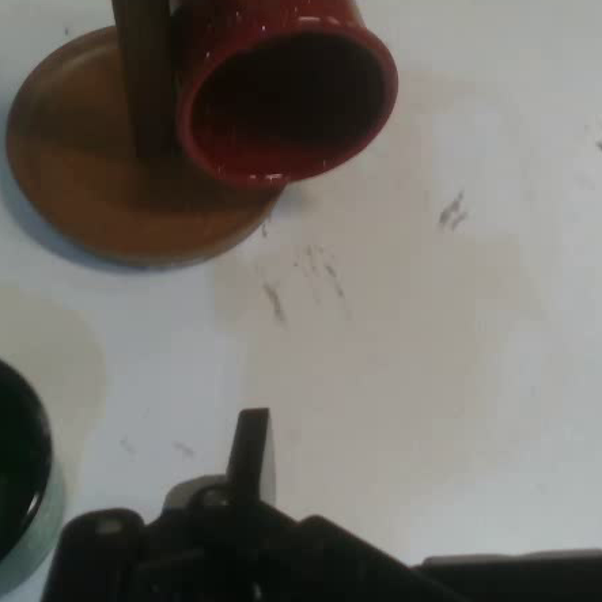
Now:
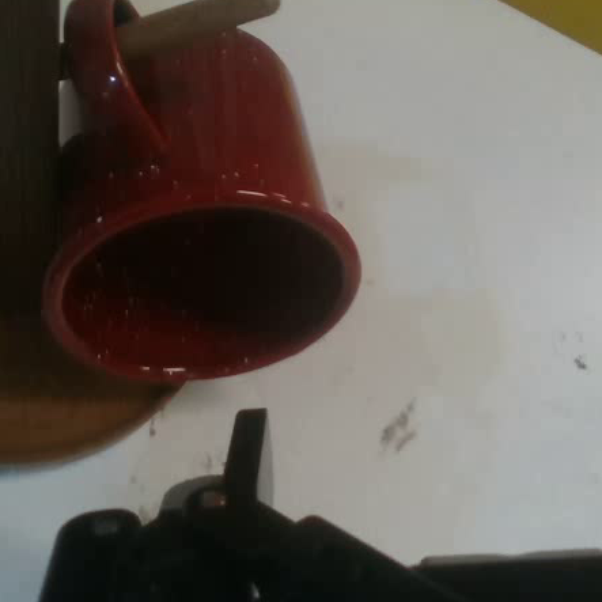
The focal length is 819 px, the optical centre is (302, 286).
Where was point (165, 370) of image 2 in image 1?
[267, 177]
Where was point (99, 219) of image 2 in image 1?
[208, 54]
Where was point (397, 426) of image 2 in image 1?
[451, 210]
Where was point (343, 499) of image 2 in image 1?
[413, 265]
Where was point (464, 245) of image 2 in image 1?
[497, 64]
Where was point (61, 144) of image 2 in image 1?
[171, 13]
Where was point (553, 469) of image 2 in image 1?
[583, 229]
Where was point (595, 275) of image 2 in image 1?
out of view
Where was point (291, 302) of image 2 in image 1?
[352, 112]
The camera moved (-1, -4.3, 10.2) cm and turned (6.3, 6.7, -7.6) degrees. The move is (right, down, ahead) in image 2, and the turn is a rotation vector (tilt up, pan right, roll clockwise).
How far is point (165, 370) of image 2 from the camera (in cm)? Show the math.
In image 1: (267, 177)
Lens distortion: small
Corrected for the turn = (267, 177) rotated by (-6.3, -6.7, 7.6) degrees = (180, 257)
Shift in y = 257 - 370 = -113 px
Pixels from centre = 257 - 286 = -29 px
Depth = (focal length * move down - pixels from centre * move ahead) / shift = (819 * (-4.3) - (-29) * 10.2) / (-113) = (-3521.7 - (-295.8)) / (-113) = -3225.9 / (-113) = 28.5 cm
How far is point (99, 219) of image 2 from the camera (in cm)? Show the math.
In image 1: (208, 54)
Lens distortion: small
Corrected for the turn = (208, 54) rotated by (-6.3, -6.7, 7.6) degrees = (139, 129)
Shift in y = 129 - 219 = -90 px
Pixels from centre = 129 - 286 = -157 px
Depth = (focal length * move down - pixels from centre * move ahead) / shift = (819 * (-4.3) - (-157) * 10.2) / (-90) = (-3521.7 - (-1601.4)) / (-90) = -1920.3 / (-90) = 21.3 cm
